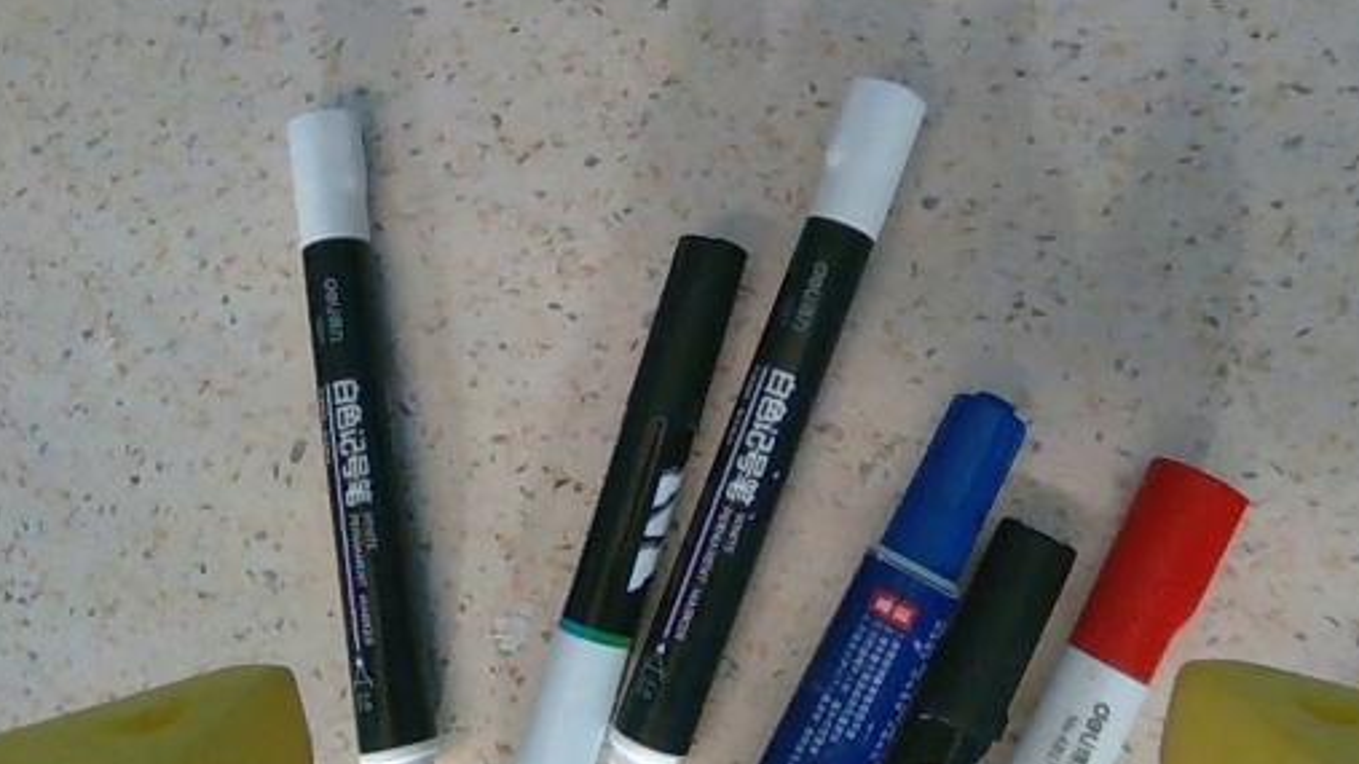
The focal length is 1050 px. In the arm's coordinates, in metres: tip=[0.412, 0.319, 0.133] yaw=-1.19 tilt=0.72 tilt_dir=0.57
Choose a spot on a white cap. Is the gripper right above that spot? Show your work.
White cap: pixel (877, 130)
Where the gripper would land: (821, 649)
Error right in the image ≈ 0.015 m
Error up in the image ≈ 0.100 m
Image right, in the arm's axes = (cos(yaw), sin(yaw)) = (cos(-1.19), sin(-1.19)) = (0.372, -0.928)
Image up, in the arm's axes = (-sin(yaw), cos(yaw)) = (0.928, 0.372)
Move = error right × image right + error up × image up = 0.015 × (0.372, -0.928) + 0.100 × (0.928, 0.372) = (0.098, 0.023) m
New position = tip + move = (0.412, 0.319) + (0.098, 0.023) = (0.510, 0.342) m
Length of the move = √(0.098² + 0.023²) = 0.101 m
Lined up (within 0.02 m)? 0.101 ≥ 0.02, so no
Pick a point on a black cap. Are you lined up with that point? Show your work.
Black cap: pixel (1014, 591)
Where the gripper would land: (821, 649)
Error right in the image ≈ 0.035 m
Error up in the image ≈ 0.011 m
Image right, in the arm's axes = (cos(yaw), sin(yaw)) = (cos(-1.19), sin(-1.19)) = (0.372, -0.928)
Image up, in the arm's axes = (-sin(yaw), cos(yaw)) = (0.928, 0.372)
Move = error right × image right + error up × image up = 0.035 × (0.372, -0.928) + 0.011 × (0.928, 0.372) = (0.023, -0.028) m
New position = tip + move = (0.412, 0.319) + (0.023, -0.028) = (0.435, 0.291) m
Length of the move = √(0.023² + (-0.028)²) = 0.036 m
Lined up (within 0.02 m)? 0.036 ≥ 0.02, so no
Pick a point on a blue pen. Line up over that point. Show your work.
Blue pen: pixel (853, 698)
Where the gripper would land: (821, 649)
Error right in the image ≈ 0.006 m
Error up in the image ≈ -0.008 m
Image right, in the arm's axes = (cos(yaw), sin(yaw)) = (cos(-1.19), sin(-1.19)) = (0.372, -0.928)
Image up, in the arm's axes = (-sin(yaw), cos(yaw)) = (0.928, 0.372)
Move = error right × image right + error up × image up = 0.006 × (0.372, -0.928) + (-0.008) × (0.928, 0.372) = (-0.005, -0.009) m
New position = tip + move = (0.412, 0.319) + (-0.005, -0.009) = (0.407, 0.310) m
Length of the move = √((-0.005)² + (-0.009)²) = 0.010 m
Already lined up (within 0.02 m)? 0.010 < 0.02, so yes
